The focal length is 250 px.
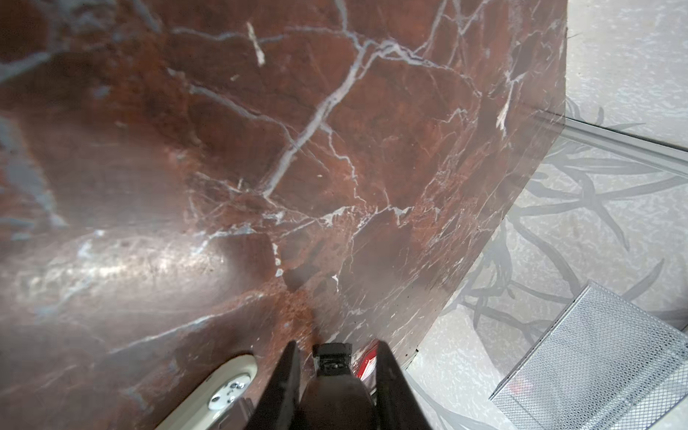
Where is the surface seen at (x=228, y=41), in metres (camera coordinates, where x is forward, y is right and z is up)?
(0.080, -0.037, 0.052)

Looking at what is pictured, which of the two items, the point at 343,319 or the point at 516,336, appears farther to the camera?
the point at 516,336

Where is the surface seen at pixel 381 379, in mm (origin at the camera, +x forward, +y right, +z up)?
(77, 11, -47)

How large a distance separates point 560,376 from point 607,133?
1.741 ft

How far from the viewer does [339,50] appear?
10.8 cm

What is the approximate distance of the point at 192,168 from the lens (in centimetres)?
9.1

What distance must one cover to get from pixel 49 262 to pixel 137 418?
0.363 feet

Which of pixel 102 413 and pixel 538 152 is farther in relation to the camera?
pixel 538 152

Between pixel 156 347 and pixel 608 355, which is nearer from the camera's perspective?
pixel 156 347

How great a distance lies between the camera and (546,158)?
2.078 ft

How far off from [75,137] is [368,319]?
1.019ft

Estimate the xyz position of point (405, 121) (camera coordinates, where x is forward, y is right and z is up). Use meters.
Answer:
(0.164, 0.040, 0.057)

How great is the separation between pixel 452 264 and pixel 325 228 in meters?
0.422

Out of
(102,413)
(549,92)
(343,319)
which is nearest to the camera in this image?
(102,413)

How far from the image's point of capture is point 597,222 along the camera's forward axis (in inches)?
22.64

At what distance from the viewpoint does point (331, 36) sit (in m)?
0.102

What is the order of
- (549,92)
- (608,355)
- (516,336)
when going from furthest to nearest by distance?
(516,336)
(608,355)
(549,92)

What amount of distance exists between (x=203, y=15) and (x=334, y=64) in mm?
52

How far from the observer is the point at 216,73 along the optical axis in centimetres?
8.2

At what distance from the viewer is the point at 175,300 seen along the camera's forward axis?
0.377ft

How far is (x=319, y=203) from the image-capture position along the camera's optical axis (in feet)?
0.483

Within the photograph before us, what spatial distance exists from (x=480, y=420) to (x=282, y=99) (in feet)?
3.133

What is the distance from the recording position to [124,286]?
0.096 meters
